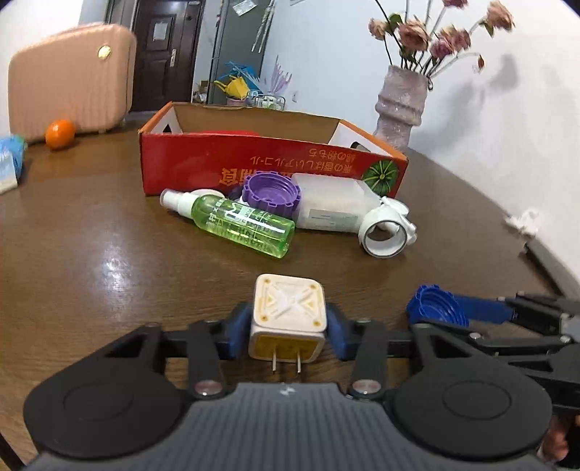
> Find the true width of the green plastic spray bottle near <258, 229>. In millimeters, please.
30 mm
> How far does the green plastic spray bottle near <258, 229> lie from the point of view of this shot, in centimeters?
20.9 cm
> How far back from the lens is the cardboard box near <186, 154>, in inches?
9.8 in
